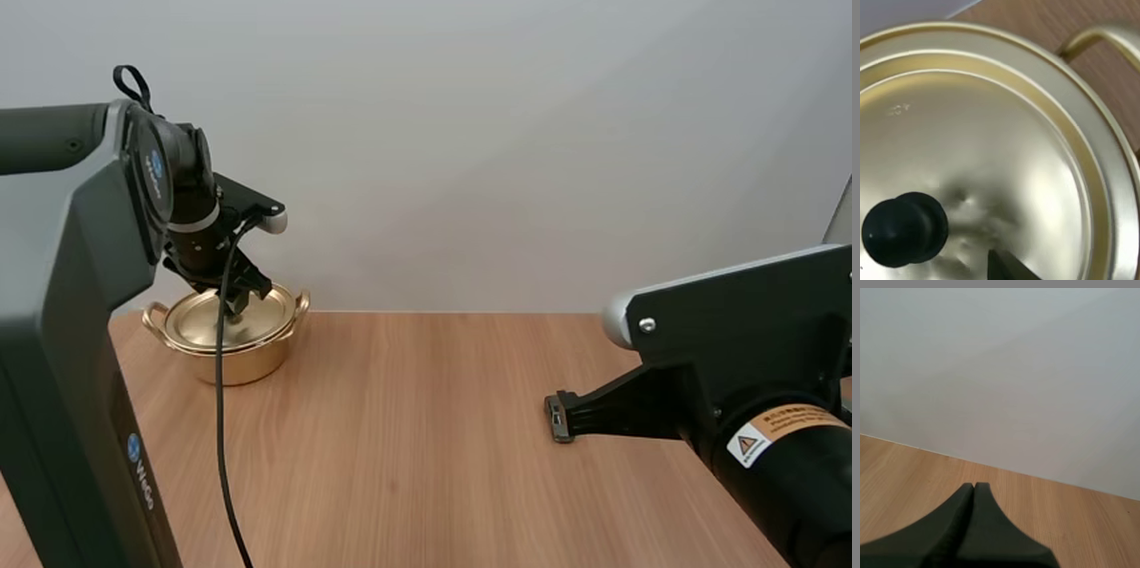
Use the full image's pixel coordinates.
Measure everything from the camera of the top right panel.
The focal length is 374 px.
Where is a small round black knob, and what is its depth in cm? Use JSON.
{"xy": [905, 229], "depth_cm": 12.9}
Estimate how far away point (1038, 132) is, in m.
0.144
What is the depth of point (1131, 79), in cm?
20.2
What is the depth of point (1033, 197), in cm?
14.3
